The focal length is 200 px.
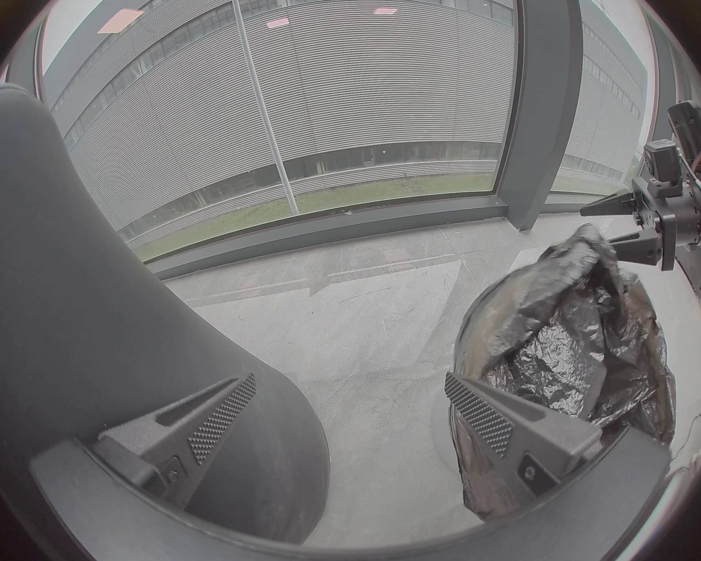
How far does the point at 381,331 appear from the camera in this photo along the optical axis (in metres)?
0.373

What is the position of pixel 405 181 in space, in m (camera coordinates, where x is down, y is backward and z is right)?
(-0.278, -0.523, 0.157)

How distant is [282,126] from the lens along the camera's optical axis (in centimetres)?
37.6

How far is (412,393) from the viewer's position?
296 mm

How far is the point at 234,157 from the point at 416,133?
45.9 cm

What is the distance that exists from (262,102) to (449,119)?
1.487ft

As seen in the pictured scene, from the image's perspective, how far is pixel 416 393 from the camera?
296 mm

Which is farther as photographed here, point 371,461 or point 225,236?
point 225,236

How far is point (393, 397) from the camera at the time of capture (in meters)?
0.296

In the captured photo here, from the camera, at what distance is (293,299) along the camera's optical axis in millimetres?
442

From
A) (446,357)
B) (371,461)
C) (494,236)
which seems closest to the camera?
(371,461)

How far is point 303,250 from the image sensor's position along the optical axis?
0.540m

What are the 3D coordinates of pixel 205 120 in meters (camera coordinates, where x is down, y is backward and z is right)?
(-0.368, -0.319, -0.335)

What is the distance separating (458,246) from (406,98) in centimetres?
38.8

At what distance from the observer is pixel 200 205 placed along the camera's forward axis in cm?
47.0

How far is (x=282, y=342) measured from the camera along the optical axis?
37.9 centimetres

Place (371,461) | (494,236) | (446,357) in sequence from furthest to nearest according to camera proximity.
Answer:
1. (494,236)
2. (446,357)
3. (371,461)

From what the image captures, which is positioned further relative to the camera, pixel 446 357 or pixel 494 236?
pixel 494 236

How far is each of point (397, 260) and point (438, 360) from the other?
0.812ft

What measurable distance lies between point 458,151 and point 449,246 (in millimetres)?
276

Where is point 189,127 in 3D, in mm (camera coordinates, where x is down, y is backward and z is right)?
(-361, -317, -381)

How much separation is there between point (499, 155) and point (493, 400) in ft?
2.326

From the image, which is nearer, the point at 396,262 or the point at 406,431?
the point at 406,431
